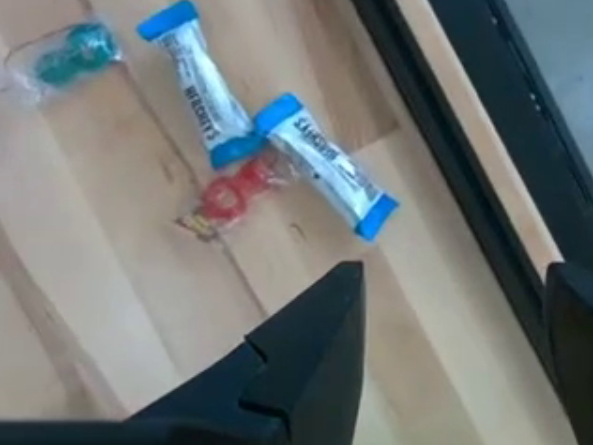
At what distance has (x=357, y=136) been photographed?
36.0 centimetres

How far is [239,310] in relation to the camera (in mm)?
359

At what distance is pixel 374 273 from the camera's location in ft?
1.17

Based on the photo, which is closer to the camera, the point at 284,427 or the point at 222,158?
the point at 284,427

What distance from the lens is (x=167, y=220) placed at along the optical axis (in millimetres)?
361

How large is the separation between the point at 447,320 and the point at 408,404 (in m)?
0.05

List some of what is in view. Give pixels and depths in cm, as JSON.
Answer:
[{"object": "far-middle candy", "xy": [276, 141], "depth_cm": 34.5}]

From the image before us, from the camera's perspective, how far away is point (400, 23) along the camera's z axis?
345 mm

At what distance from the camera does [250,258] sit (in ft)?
1.18

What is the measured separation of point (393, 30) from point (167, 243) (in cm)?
17.5

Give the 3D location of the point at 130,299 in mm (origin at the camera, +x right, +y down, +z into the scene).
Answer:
(-89, 42, 361)

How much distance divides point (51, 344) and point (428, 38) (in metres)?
0.27

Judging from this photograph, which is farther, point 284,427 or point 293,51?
point 293,51

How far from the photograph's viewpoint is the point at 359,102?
0.36 m

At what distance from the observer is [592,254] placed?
692 millimetres

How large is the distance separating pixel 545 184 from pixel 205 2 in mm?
488

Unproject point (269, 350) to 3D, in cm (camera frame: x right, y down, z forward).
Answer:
(-0.3, 1.5, 7.6)
